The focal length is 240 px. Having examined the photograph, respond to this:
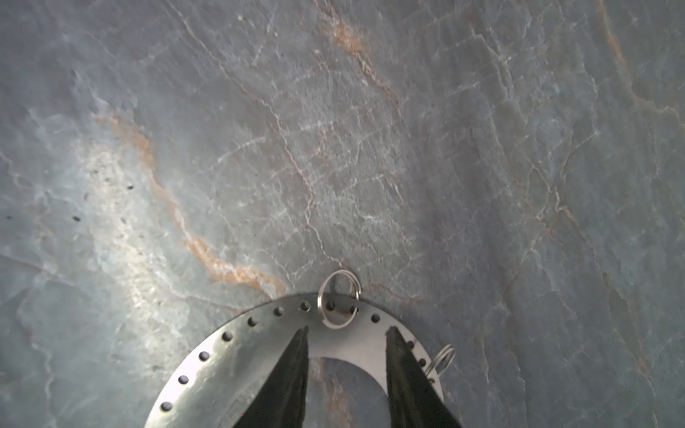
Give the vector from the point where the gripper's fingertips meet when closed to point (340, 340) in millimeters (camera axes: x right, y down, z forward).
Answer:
(-2, 10, 21)

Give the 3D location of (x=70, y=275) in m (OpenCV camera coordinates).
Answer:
(-0.105, 0.025, 0.091)

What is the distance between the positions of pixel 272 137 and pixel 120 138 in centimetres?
5.8

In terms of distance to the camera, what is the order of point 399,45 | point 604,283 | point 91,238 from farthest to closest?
1. point 604,283
2. point 399,45
3. point 91,238

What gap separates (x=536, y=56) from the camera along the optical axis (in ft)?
0.461

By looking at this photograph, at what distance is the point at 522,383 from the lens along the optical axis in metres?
0.140

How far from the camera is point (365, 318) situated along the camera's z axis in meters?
0.117

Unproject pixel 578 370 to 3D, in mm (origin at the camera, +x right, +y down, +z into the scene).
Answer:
(145, 97, 150)

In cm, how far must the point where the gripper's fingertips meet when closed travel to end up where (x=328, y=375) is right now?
3.2

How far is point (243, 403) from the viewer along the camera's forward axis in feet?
0.346

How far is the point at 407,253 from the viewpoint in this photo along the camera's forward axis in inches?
4.83

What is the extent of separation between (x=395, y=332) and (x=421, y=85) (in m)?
0.110

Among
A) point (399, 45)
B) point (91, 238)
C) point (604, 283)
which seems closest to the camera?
point (91, 238)

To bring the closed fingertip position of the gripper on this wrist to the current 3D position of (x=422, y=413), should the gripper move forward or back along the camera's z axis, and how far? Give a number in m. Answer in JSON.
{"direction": "back", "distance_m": 0.038}

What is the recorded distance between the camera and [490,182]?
0.134 metres

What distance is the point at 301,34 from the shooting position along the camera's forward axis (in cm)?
11.0

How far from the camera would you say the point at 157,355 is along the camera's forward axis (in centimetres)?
9.8

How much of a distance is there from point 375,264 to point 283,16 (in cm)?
11.5

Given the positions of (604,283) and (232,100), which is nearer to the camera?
(232,100)

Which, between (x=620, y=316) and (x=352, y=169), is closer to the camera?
(x=352, y=169)

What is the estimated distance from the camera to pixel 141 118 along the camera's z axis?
0.096 metres

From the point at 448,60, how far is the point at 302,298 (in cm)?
13.5

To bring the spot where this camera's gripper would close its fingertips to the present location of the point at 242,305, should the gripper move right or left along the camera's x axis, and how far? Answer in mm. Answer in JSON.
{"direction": "left", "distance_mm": 44}

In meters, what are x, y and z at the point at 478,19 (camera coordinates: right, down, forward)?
(0.072, -0.095, 0.131)

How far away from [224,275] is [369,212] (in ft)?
0.229

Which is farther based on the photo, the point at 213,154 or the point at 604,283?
the point at 604,283

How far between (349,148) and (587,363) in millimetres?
196
